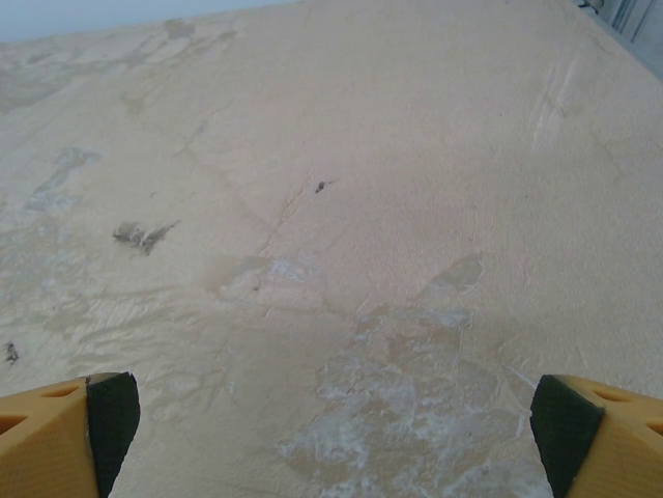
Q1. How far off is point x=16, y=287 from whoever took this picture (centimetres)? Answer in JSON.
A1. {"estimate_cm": 20.0}

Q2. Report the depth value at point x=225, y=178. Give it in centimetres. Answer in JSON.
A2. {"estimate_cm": 23.5}

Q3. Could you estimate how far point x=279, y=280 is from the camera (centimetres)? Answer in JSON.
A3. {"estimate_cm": 18.8}

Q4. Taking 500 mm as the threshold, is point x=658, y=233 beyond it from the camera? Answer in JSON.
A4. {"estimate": false}

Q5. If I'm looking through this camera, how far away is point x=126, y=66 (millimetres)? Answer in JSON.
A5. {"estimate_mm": 330}

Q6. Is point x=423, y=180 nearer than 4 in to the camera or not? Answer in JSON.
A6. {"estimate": false}

